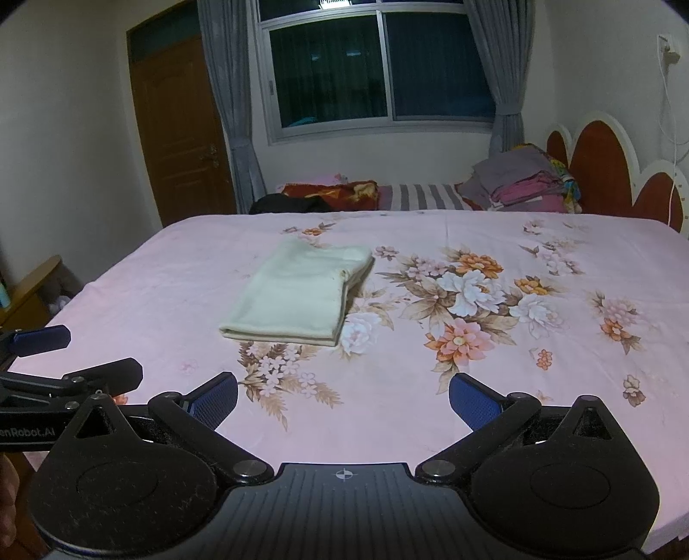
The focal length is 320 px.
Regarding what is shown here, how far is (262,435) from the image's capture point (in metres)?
0.325

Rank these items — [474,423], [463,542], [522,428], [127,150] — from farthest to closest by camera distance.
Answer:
[127,150]
[474,423]
[522,428]
[463,542]

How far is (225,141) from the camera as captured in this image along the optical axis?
2.108 metres

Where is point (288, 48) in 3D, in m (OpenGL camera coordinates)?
(-0.402, 1.799, -1.766)

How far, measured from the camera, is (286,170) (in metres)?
2.229

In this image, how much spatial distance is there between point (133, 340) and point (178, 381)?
0.167m

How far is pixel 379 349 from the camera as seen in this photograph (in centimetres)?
42.8

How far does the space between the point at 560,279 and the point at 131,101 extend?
10.253 feet

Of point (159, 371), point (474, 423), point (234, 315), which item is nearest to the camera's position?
point (474, 423)

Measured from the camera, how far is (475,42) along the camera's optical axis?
1505 millimetres

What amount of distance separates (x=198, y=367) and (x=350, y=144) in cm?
206.8

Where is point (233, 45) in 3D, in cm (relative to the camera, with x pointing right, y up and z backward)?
(-76.3, 174.1, -160.2)

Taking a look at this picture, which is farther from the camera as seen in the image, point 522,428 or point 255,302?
point 255,302

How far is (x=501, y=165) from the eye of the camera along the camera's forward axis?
1662 millimetres

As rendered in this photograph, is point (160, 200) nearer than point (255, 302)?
No

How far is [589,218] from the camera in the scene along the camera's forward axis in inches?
29.73

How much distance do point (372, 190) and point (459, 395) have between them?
165.7 centimetres

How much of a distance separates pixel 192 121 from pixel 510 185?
227.3cm

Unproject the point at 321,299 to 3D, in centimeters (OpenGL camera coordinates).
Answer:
(-3.5, 0.0, -48.7)

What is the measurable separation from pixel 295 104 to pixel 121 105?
1.571 metres

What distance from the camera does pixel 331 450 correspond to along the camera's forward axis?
1.000 feet

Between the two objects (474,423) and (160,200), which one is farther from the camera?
(160,200)

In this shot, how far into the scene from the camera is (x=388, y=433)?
0.317 meters
